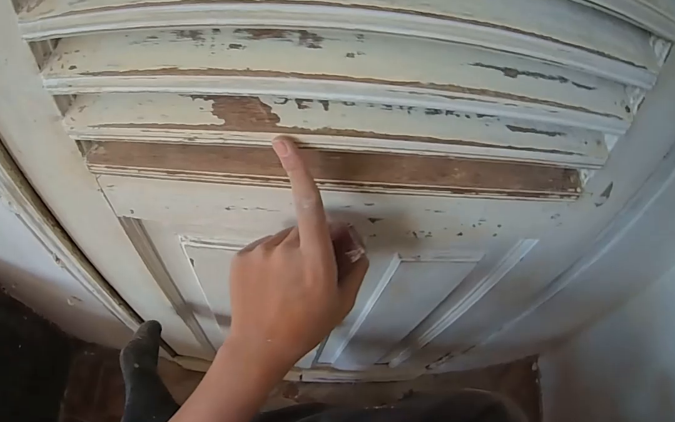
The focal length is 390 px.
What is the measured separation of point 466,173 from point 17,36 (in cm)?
33.7

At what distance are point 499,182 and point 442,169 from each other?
0.055 meters

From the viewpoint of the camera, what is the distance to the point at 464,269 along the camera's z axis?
1.460ft

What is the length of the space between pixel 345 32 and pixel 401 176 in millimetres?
120

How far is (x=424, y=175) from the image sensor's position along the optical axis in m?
0.291

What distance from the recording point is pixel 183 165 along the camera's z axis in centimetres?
27.0

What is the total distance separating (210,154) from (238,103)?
0.177 feet

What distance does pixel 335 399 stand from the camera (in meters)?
0.968

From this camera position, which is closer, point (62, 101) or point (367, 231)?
point (62, 101)

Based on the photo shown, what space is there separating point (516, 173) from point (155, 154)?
28.9cm

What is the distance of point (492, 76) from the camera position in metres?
0.218

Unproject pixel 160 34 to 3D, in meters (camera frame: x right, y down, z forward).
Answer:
(-0.102, -0.104, 0.192)

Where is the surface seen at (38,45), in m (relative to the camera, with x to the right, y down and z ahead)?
(-0.186, -0.103, 0.172)

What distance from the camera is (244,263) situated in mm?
277

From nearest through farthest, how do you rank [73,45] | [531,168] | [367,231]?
[73,45] < [531,168] < [367,231]

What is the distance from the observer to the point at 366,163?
28.2cm

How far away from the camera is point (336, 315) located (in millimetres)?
281

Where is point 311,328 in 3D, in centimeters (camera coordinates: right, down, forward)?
(-1.6, 8.4, 26.7)

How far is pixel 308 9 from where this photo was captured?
0.564ft

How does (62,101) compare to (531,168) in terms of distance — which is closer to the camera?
(62,101)

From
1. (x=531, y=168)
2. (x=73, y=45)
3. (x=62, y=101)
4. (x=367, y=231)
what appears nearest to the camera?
(x=73, y=45)

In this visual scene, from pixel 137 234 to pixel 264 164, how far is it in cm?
19.1
